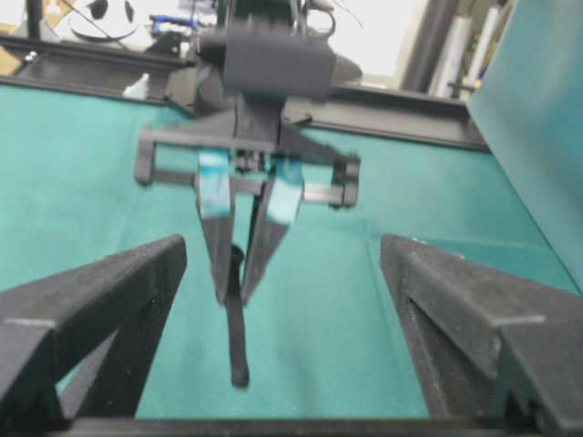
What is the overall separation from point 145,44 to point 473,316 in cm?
115.9

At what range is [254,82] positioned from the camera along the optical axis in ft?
0.914

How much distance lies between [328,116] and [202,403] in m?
0.561

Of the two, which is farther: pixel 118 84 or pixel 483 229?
pixel 118 84

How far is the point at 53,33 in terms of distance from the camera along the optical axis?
0.931 metres

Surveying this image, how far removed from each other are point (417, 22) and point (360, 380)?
2682 mm

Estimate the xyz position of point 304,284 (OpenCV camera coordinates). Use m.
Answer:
(0.016, 0.053, 0.542)

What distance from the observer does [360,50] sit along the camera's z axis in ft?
4.422

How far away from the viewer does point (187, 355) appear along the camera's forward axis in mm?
446

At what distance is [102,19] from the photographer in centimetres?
121.7

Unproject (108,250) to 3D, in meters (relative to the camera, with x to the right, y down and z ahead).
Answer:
(-0.160, 0.022, 0.530)

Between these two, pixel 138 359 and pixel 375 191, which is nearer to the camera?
pixel 138 359

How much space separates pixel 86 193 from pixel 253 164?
325 millimetres

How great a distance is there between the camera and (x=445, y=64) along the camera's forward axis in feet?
9.708

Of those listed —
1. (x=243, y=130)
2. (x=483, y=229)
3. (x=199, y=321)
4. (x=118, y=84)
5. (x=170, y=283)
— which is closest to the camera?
(x=170, y=283)

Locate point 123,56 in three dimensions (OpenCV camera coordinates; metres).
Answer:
(-0.255, -0.264, 0.918)

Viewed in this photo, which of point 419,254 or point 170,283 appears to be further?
point 170,283

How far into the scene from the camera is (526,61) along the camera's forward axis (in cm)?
82.5

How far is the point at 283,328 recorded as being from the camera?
490 millimetres

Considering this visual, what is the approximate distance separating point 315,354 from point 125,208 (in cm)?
25.0

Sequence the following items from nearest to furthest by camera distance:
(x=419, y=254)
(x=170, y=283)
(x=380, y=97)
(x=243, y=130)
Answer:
(x=419, y=254)
(x=170, y=283)
(x=243, y=130)
(x=380, y=97)

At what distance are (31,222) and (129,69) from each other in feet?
1.405

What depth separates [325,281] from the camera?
21.71 inches
